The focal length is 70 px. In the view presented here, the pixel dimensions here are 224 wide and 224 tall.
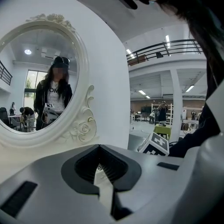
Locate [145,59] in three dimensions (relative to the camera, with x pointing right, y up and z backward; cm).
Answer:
(156.0, 228.2, -236.5)

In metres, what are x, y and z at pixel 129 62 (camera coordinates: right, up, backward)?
(0.959, 2.422, -2.846)

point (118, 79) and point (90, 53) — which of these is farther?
point (118, 79)

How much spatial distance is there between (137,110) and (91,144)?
5767 millimetres

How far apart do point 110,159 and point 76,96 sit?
0.28 meters

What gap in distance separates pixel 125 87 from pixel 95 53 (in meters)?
0.46

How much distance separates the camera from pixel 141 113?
5510 millimetres

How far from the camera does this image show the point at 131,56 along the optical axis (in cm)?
275.5

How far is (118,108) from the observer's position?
0.59 metres

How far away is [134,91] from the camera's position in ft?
14.93

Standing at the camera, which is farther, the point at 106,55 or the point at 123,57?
the point at 123,57

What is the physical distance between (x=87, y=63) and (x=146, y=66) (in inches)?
111.81

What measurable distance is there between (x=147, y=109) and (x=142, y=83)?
8.339 ft

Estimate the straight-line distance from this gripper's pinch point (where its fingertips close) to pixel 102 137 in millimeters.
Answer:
343

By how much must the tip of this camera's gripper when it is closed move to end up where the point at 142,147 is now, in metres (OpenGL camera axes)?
(0.099, -0.045, -0.059)

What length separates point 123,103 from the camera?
67.3cm

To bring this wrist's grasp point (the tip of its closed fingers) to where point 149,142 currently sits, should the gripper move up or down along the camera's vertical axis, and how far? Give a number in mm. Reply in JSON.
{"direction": "down", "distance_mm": 22}

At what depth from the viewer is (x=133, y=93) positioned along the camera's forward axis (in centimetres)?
469.1

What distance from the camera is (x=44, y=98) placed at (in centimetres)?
18.1

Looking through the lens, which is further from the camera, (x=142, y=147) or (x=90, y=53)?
(x=90, y=53)

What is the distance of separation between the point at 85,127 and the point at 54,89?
22.6 cm

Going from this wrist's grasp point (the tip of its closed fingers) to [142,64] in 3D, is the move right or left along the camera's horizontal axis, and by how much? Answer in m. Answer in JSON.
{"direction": "right", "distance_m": 1.288}

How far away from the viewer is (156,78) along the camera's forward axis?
8.851 ft

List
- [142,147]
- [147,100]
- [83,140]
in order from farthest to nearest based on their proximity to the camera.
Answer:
[147,100]
[83,140]
[142,147]

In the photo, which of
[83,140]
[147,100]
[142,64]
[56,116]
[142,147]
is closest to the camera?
[142,147]

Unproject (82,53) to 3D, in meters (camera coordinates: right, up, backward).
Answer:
(-0.143, 0.310, -0.256)

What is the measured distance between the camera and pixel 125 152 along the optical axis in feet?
0.24
